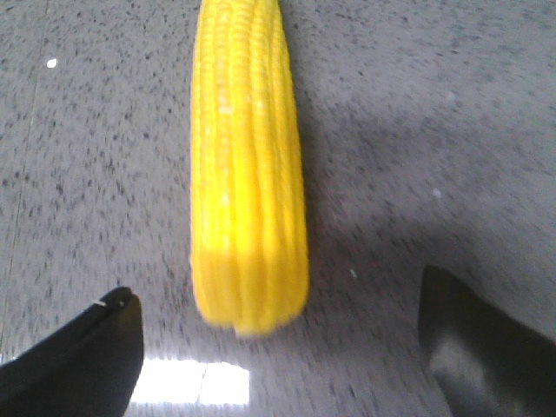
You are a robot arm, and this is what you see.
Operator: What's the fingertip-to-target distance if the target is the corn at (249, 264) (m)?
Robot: 0.050 m
